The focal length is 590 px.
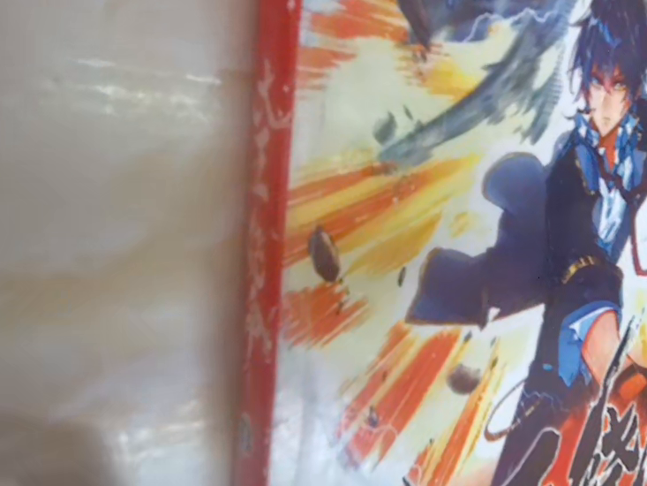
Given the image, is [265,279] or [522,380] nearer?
[265,279]

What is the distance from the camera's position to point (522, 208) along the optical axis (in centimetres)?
12.4

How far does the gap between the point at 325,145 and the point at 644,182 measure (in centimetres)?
9.6

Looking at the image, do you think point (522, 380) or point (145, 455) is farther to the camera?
point (522, 380)

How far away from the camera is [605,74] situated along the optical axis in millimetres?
129

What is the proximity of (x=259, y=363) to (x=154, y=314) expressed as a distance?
1.9 cm

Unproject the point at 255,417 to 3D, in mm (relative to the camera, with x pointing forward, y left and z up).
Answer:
(111, 11, -28)

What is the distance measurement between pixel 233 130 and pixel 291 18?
2.2 cm

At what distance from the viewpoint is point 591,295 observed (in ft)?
0.47

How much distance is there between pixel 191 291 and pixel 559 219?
0.08 metres

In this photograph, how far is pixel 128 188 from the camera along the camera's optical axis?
0.10 m

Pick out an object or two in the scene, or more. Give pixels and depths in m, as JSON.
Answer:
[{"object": "book", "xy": [508, 263], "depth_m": 0.126}]

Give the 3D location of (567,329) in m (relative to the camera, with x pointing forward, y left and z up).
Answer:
(0.142, -0.061, -0.020)

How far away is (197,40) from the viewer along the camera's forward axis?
0.330 ft

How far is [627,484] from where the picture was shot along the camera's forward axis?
0.564 feet

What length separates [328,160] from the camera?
0.330 feet

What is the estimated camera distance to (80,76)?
3.71 inches
